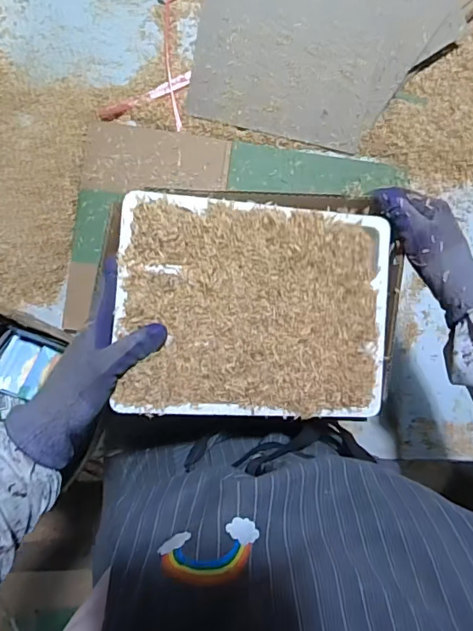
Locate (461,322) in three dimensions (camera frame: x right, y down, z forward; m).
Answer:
(0.208, 0.007, 0.440)

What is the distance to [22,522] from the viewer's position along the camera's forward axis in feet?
1.20

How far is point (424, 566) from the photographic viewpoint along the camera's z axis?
27.0cm

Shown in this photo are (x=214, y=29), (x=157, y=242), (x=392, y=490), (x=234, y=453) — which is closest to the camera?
(x=392, y=490)

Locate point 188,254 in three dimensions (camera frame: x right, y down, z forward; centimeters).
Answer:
(-4.0, -5.2, 40.0)

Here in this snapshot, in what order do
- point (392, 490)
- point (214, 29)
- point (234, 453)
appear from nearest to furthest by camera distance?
point (392, 490)
point (234, 453)
point (214, 29)

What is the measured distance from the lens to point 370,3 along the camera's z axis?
2.051ft

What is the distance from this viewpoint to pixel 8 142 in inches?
24.86

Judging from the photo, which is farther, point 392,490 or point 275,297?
point 275,297

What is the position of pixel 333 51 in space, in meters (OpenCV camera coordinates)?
(0.128, -0.349, 0.629)

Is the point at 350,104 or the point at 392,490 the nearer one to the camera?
the point at 392,490

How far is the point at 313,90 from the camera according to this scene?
2.100 feet

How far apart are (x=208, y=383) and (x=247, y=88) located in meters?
0.43

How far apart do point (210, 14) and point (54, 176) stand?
0.29 metres

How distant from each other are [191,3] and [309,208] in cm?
42.2

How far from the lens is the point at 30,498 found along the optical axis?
36.1cm

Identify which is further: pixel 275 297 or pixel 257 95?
pixel 257 95

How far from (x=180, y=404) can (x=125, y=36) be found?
532 mm

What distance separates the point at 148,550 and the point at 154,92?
1.877ft

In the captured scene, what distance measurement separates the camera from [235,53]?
625 millimetres

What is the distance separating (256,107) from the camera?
0.65m

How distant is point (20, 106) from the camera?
63.2 cm

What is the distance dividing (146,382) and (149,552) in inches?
5.48
